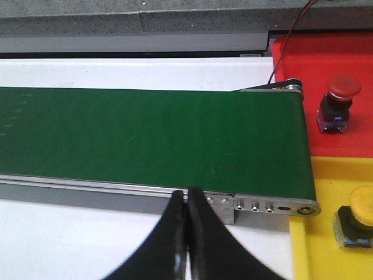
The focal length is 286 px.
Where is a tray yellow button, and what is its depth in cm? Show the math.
Position in the image: (358, 218)
Edges: (360, 186), (360, 223)
Size in the image = 223 - 186 = 37 px
Physical size: about 3.3 cm
Depth = focal length * physical size / size in the image = 286 * 3.3 / 37 = 25.5 cm
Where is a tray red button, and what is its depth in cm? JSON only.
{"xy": [338, 102], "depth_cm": 36.1}
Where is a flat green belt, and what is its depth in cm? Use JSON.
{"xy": [146, 134], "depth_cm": 34.8}
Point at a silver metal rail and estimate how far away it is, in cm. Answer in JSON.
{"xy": [117, 189], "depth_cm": 31.3}
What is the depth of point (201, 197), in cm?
10.4
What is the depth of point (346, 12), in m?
0.439
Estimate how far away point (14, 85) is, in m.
0.564
